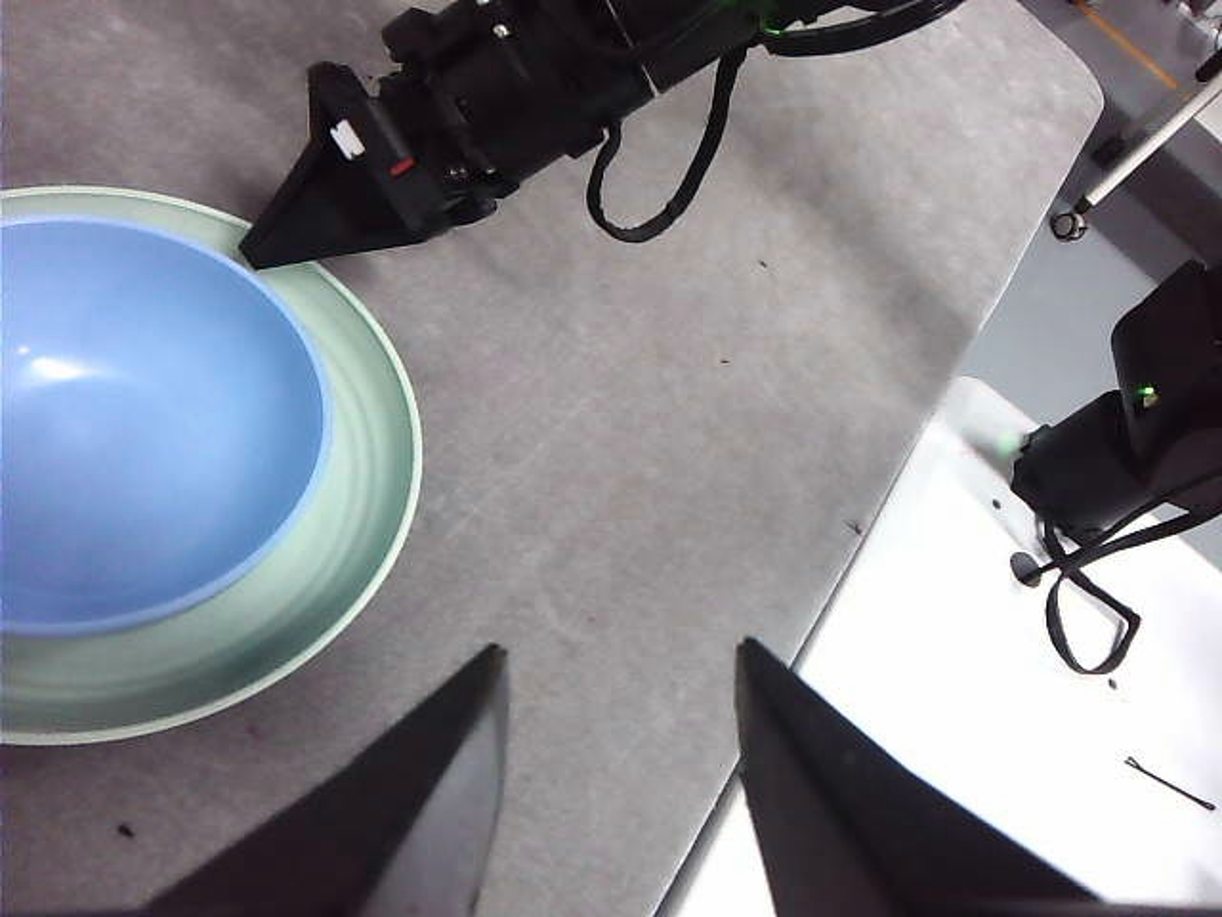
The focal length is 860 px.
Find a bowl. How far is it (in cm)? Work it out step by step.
Pixel: (132, 421)
Opposite edges: (165, 234), (165, 618)
Span in the image = 618 − 234 = 384 px
Real span ≈ 12.8 cm
Depth = focal length × real span ÷ span in the image = 860 × 12.8 ÷ 384 = 28.7 cm
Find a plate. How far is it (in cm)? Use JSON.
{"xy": [382, 440], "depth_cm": 33.3}
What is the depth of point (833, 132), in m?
0.582
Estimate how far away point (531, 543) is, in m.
0.356
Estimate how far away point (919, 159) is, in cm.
61.0
